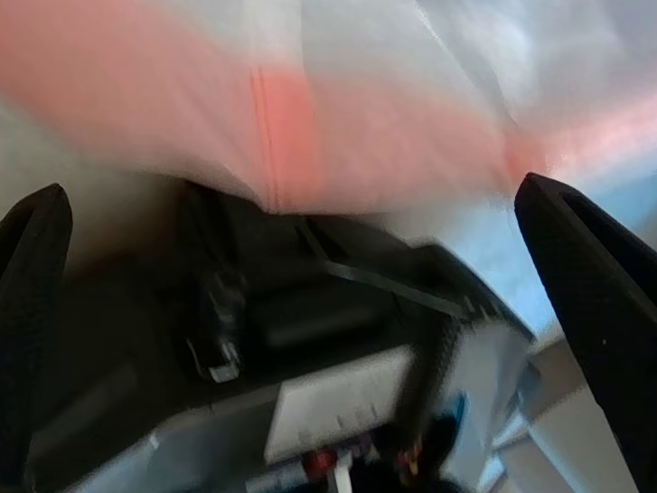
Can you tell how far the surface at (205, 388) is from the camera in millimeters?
~329 millimetres
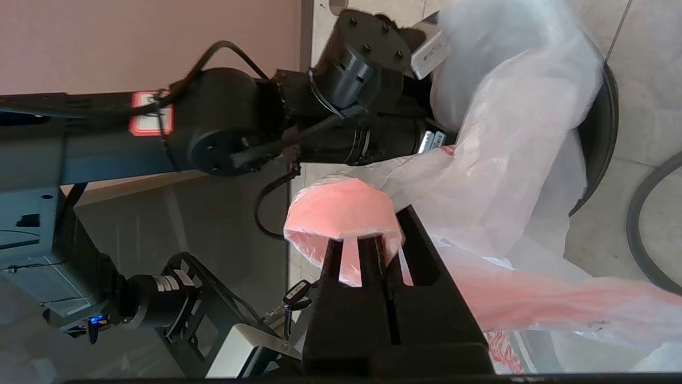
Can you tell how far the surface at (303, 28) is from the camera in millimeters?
~823 millimetres
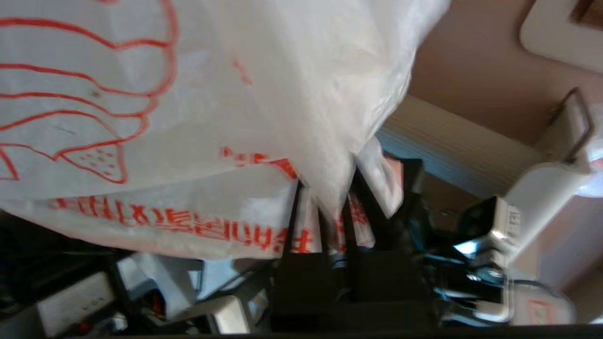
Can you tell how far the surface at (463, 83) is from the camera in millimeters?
~694 millimetres
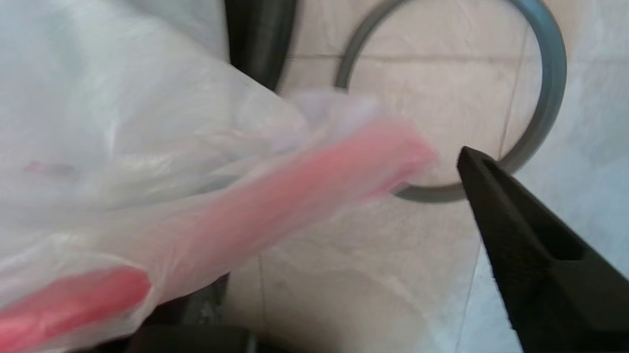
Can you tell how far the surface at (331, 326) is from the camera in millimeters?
~517 millimetres
